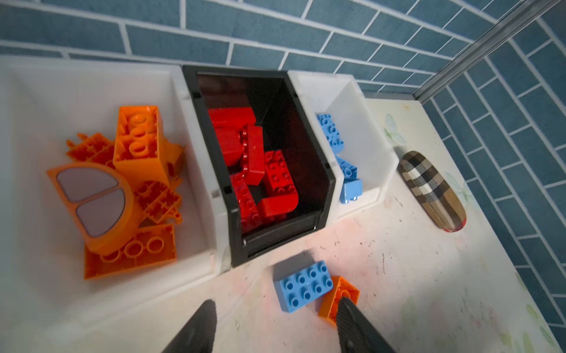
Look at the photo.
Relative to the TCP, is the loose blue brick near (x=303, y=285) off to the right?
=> Yep.
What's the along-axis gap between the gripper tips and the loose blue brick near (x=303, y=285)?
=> 8.9 centimeters from the fingertips.
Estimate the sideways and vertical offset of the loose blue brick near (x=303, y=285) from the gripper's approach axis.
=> Move 3.0 centimeters to the right and 10.1 centimeters down.
